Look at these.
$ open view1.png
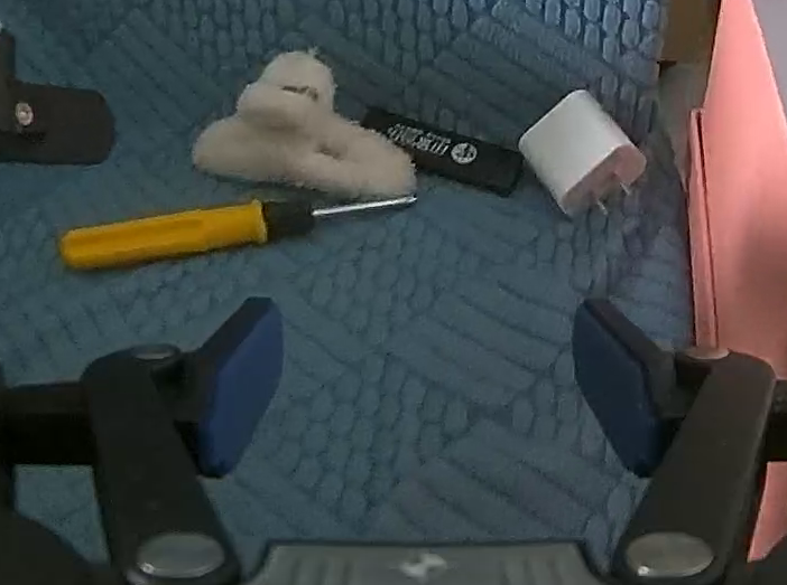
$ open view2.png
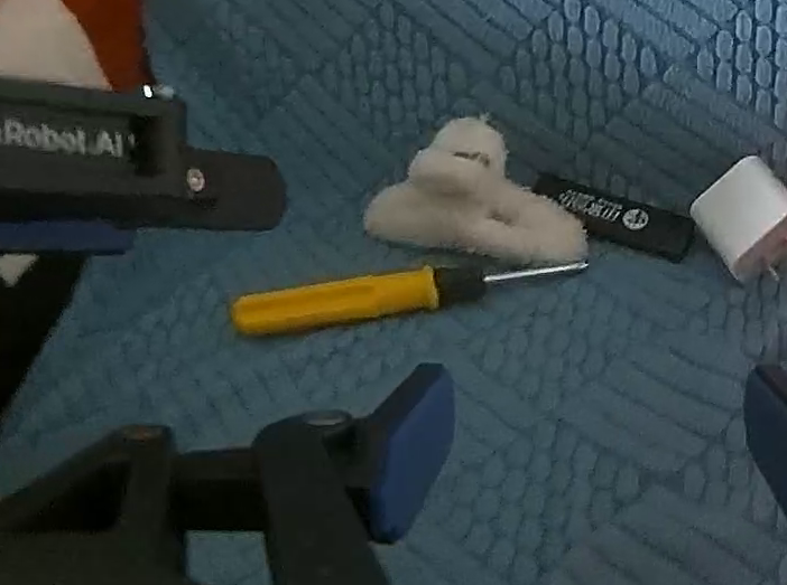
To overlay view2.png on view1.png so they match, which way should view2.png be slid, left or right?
left

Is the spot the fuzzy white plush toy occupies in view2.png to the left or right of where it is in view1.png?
right

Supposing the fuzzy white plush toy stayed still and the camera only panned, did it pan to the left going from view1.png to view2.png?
yes

